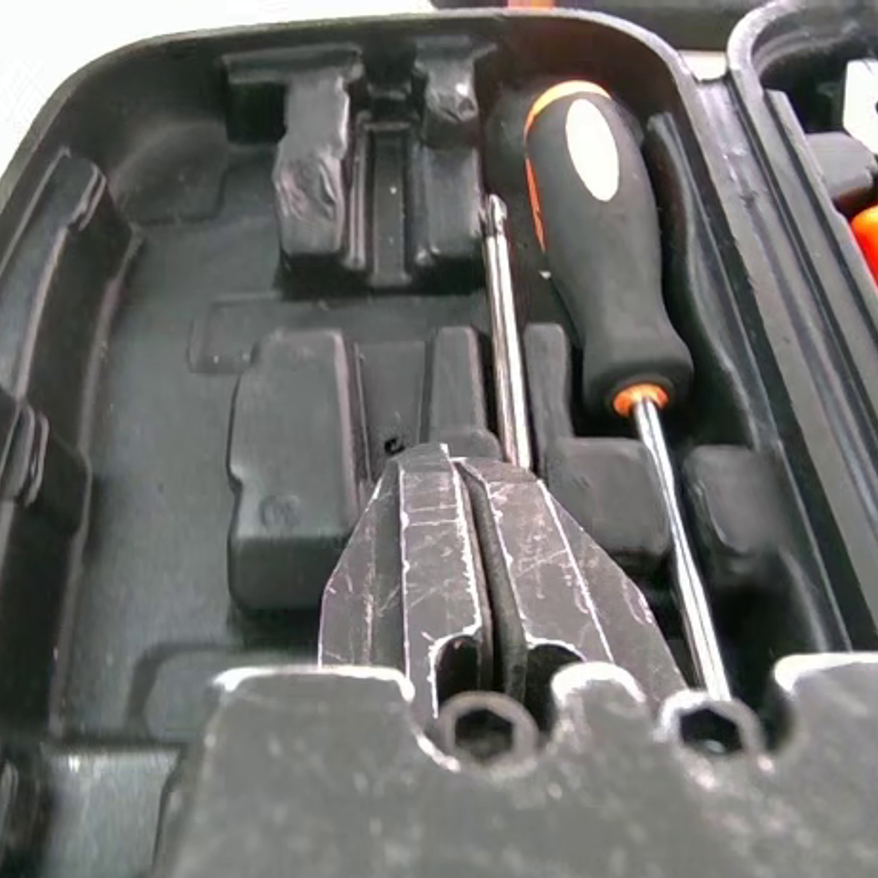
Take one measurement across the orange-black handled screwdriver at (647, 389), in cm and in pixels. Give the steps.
Real span ≈ 1.8 cm
Edge pixels: (587, 403), (691, 380)
Span in the image = √((691 − 587)² + (403 − 380)²) = 107 px
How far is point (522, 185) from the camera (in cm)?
16.6
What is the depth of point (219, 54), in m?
0.177
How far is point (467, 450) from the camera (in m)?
0.116
